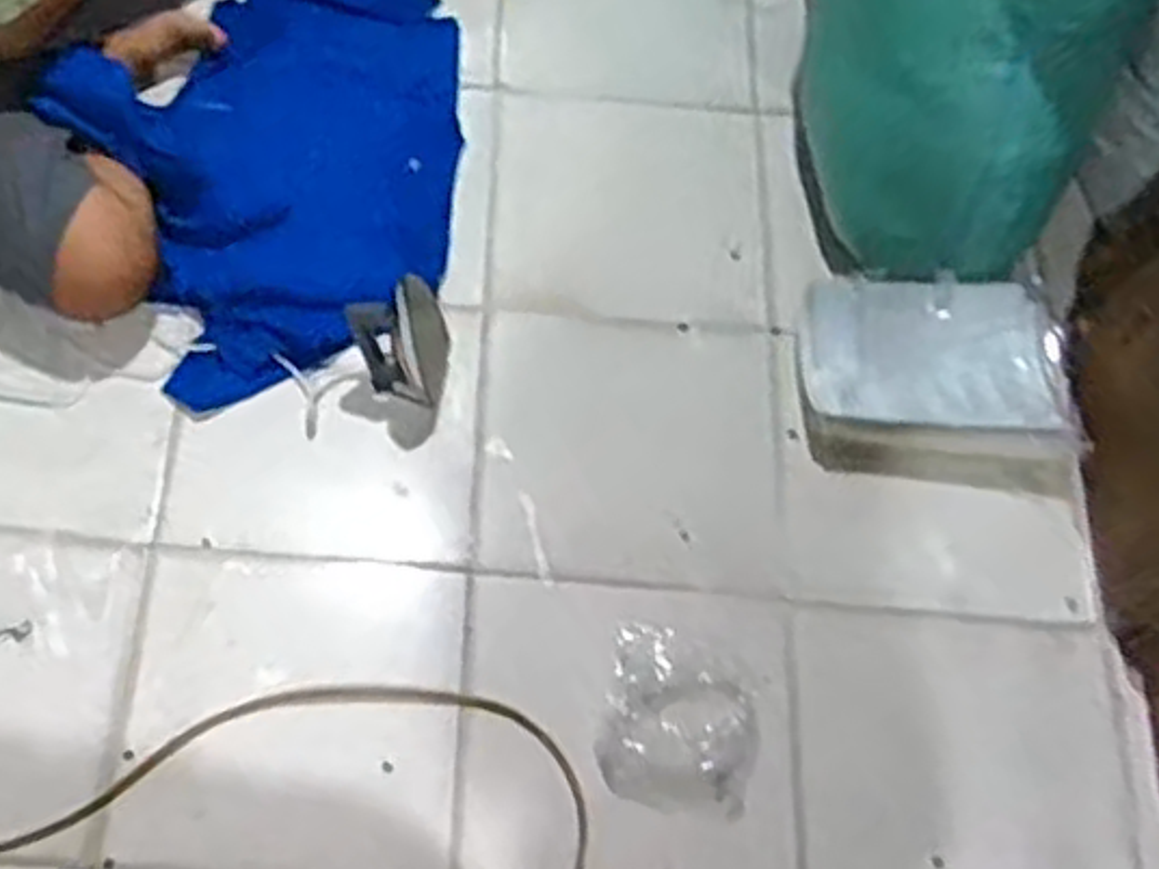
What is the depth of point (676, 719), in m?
1.412
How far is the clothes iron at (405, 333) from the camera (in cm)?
155.5
